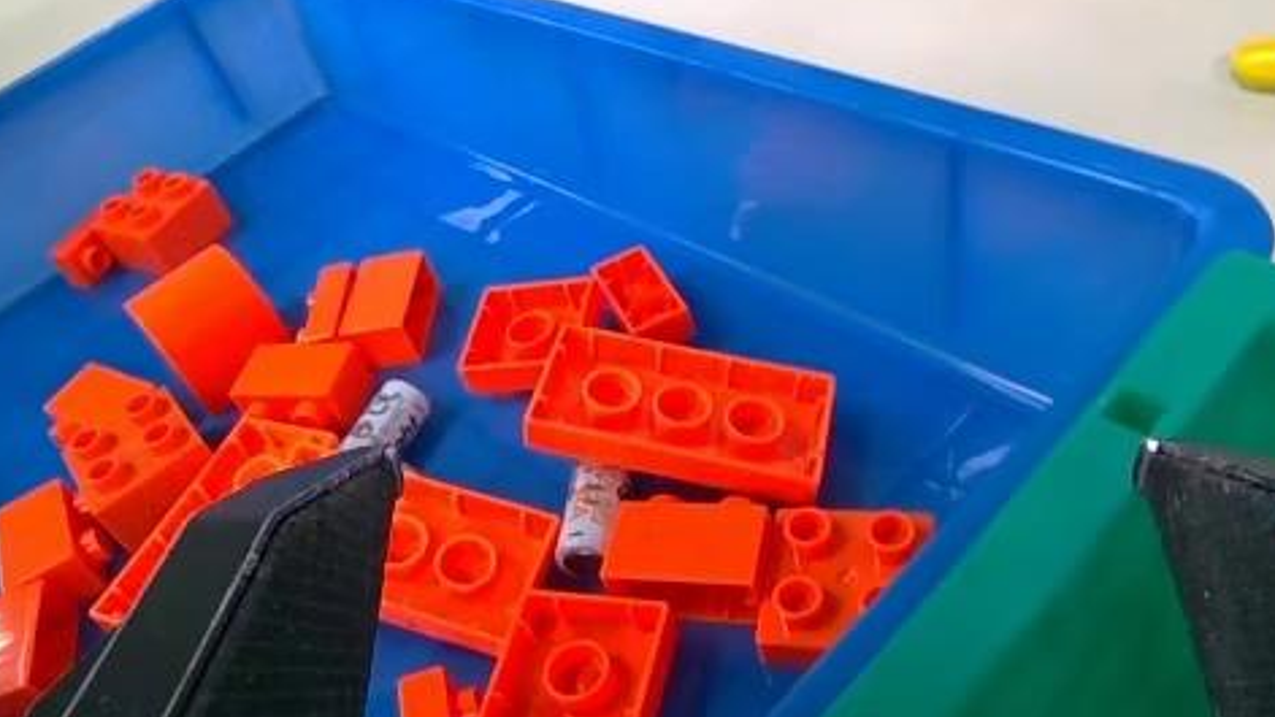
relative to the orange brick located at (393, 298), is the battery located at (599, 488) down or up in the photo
Down
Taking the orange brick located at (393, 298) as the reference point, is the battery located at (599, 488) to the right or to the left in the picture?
Right
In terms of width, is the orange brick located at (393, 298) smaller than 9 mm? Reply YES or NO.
NO
